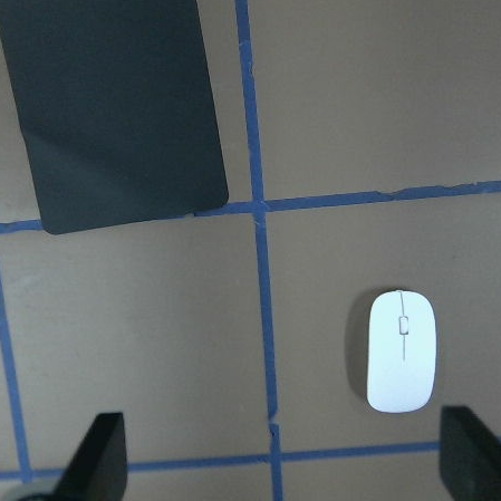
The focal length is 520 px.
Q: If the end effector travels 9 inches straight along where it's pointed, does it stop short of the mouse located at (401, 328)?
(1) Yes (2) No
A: 1
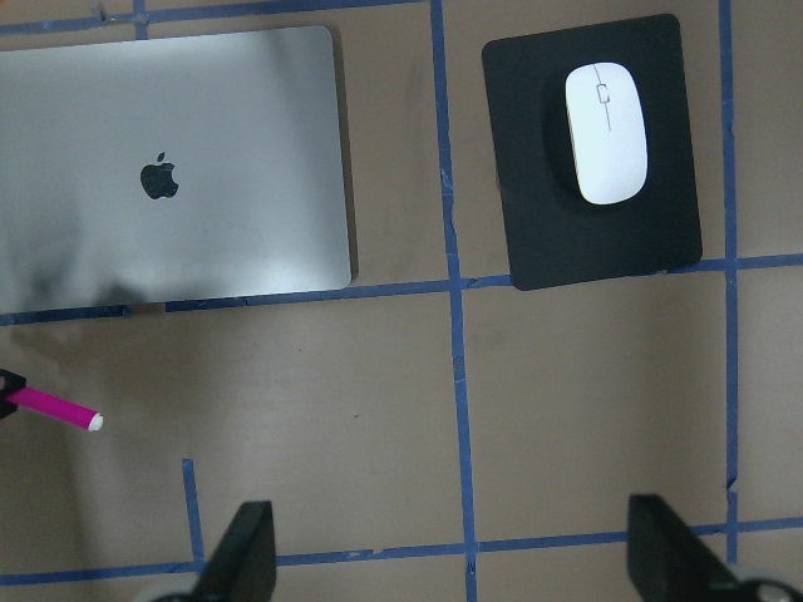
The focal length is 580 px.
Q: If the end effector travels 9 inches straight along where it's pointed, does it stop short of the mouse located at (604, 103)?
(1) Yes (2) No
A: 1
